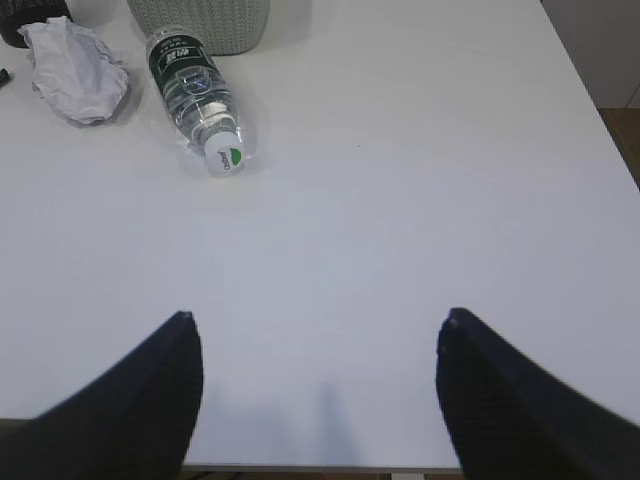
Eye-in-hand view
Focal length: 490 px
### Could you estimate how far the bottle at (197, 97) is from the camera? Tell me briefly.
Looks like 0.429 meters.

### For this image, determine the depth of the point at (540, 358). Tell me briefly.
It's about 0.338 meters away.

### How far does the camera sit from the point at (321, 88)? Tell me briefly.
The depth is 0.519 meters.

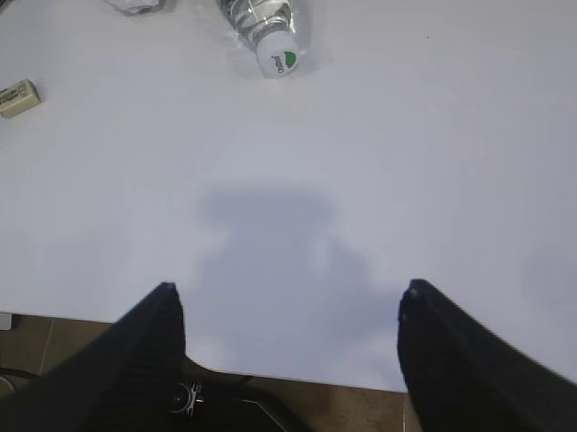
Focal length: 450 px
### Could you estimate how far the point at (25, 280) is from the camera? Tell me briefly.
Looks like 0.349 meters.

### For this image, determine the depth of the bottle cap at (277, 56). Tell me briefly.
It's about 0.344 meters away.

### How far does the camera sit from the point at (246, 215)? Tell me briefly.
The depth is 0.344 meters.

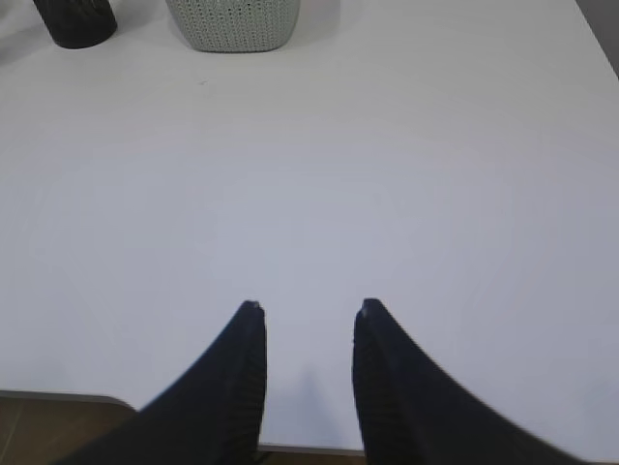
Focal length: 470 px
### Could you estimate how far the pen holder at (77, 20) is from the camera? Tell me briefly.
Looks like 0.554 meters.

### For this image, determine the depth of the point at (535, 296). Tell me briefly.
It's about 0.346 meters away.

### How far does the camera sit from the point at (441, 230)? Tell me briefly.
The depth is 0.385 meters.

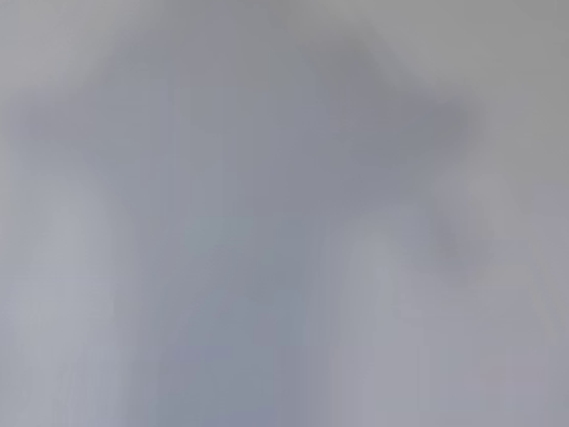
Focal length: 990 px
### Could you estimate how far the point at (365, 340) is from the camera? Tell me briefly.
Looks like 0.361 meters.

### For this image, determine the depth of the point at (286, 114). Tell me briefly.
It's about 0.377 meters away.

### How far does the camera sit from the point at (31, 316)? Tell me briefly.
The depth is 0.365 meters.

